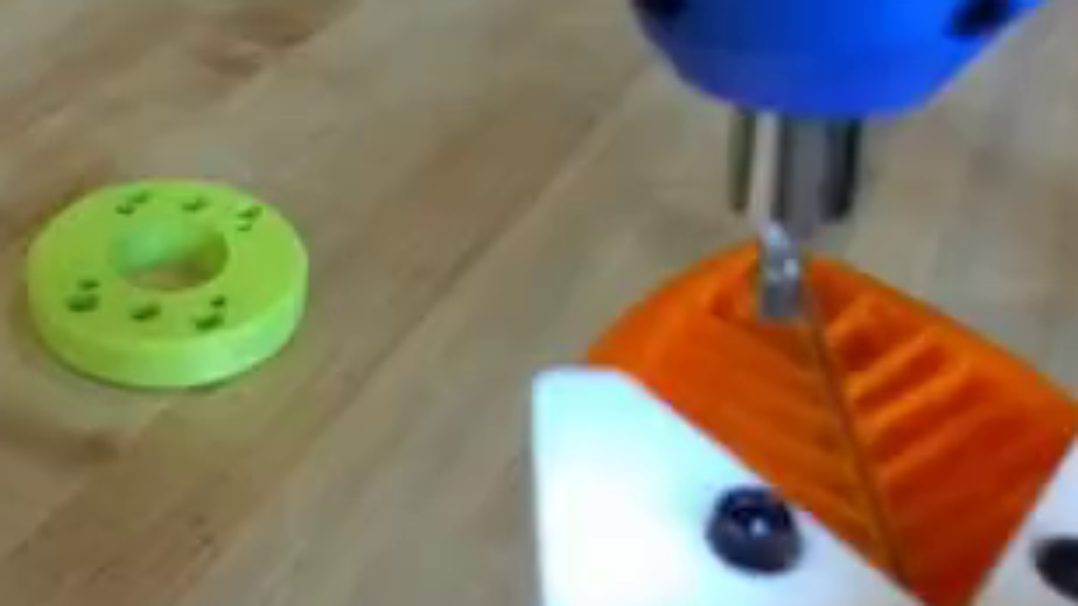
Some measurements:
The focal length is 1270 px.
How wide does the hand have to open to take the lime-green disc (millimetres)? Answer in JSON. Answer: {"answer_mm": 86}
what depth is the lime-green disc at
(Unit: millimetres) Answer in JSON. Answer: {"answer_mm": 426}
